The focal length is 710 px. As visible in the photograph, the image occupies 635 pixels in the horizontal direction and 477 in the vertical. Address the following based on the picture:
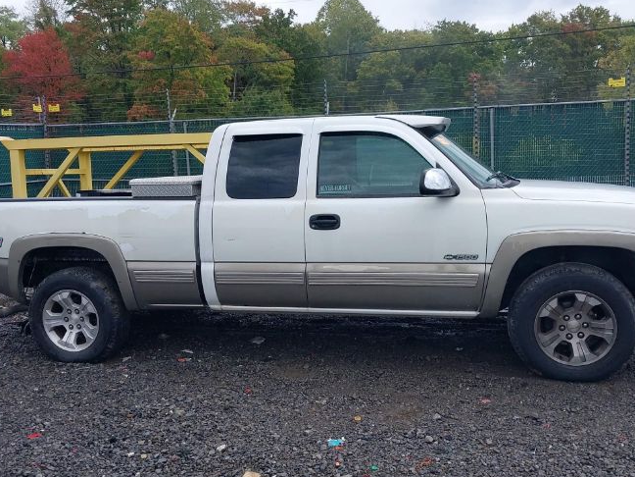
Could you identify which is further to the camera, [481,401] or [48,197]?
[48,197]

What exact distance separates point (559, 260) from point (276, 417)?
7.68ft

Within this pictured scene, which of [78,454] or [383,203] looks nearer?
[78,454]

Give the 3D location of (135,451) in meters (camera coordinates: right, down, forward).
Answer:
(-1.08, 1.27, 4.24)

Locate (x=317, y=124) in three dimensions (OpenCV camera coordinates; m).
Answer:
(0.00, -0.90, 5.59)

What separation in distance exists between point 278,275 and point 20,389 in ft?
7.00

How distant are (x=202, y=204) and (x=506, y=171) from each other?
7.89 metres

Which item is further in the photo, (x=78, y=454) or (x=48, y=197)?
(x=48, y=197)

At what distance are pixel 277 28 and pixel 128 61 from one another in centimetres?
1028

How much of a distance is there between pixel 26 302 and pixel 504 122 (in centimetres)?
865

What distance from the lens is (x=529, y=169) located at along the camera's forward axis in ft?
39.7

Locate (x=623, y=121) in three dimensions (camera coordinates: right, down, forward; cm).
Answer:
(500, -191, 1171)

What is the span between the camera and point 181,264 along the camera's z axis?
5626mm

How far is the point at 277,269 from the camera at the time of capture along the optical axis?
5463 millimetres

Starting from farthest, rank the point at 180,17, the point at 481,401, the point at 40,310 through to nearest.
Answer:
the point at 180,17, the point at 40,310, the point at 481,401

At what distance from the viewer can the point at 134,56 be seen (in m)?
31.7

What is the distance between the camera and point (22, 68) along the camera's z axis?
117 feet

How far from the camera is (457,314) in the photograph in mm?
5300

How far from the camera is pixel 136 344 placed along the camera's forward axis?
255 inches

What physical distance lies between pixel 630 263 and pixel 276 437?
9.47 feet

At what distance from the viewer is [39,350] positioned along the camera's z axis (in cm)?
636

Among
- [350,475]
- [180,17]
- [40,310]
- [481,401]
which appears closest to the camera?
[350,475]

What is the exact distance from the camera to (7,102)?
37524mm
